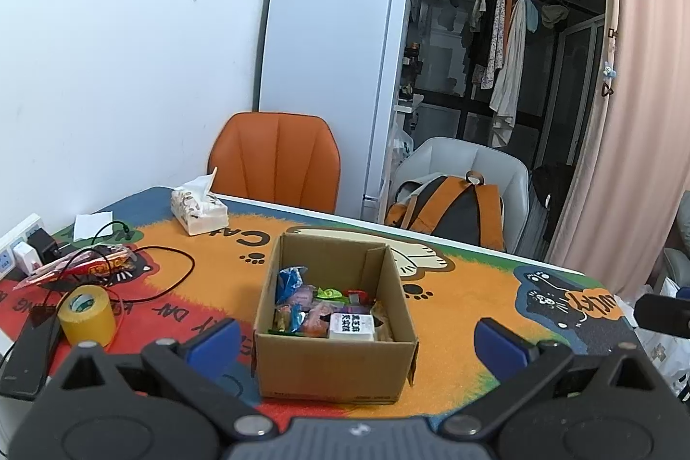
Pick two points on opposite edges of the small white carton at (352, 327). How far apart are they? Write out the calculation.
Actual size ≈ 5.0 cm
Edge pixels: (328, 326), (375, 328)
Size in pixels = √((375 − 328)² + (328 − 326)²) = 47 px
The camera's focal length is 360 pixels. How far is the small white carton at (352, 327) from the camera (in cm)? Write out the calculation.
Distance = focal length × actual size / size in pixels = 360 × 5.0 / 47 = 38.3 cm
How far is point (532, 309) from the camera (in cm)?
57.6
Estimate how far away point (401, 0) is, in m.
1.104
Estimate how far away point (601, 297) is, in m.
0.641
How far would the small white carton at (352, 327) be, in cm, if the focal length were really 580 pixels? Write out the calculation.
Distance = focal length × actual size / size in pixels = 580 × 5.0 / 47 = 61.7 cm
